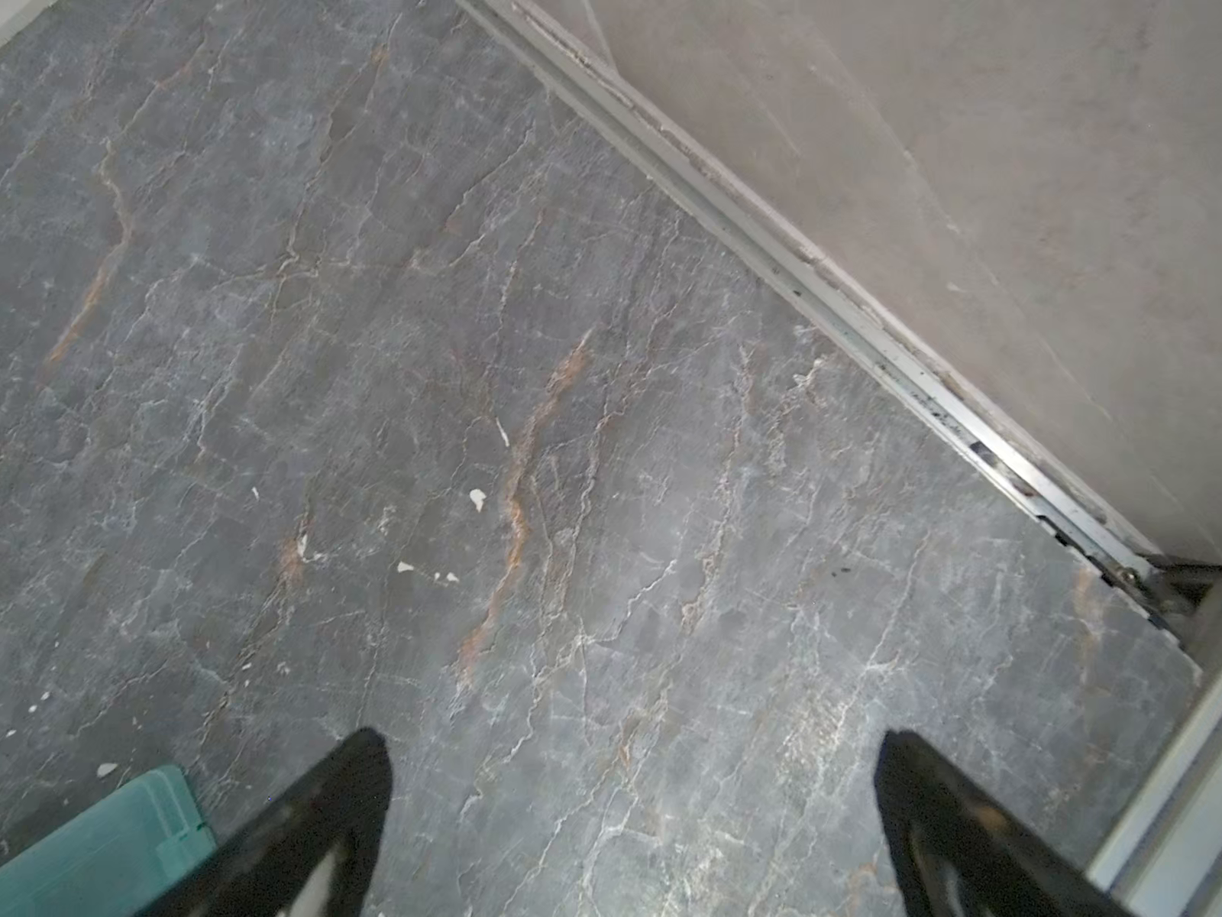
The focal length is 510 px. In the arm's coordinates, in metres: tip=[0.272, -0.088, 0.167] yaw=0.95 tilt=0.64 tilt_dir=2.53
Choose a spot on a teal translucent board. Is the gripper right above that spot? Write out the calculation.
Teal translucent board: at (97, 870)
Where the gripper would land: (648, 631)
Offset right in the picture ≈ -0.253 m
Offset up in the picture ≈ -0.101 m
Picture right, in the arm's axes = (cos(yaw), sin(yaw)) = (cos(0.95), sin(0.95)) = (0.582, 0.813)
Picture up, in the arm's axes = (-sin(yaw), cos(yaw)) = (-0.813, 0.582)
Move = offset right × picture right + offset up × picture up = -0.253 × (0.582, 0.813) + (-0.101) × (-0.813, 0.582) = (-0.065, -0.264) m
New position = tip + move = (0.272, -0.088) + (-0.065, -0.264) = (0.207, -0.352) m
Distance to move = √((-0.065)² + (-0.264)²) = 0.272 m
Lined up (within 0.02 m)? 0.272 ≥ 0.02, so no
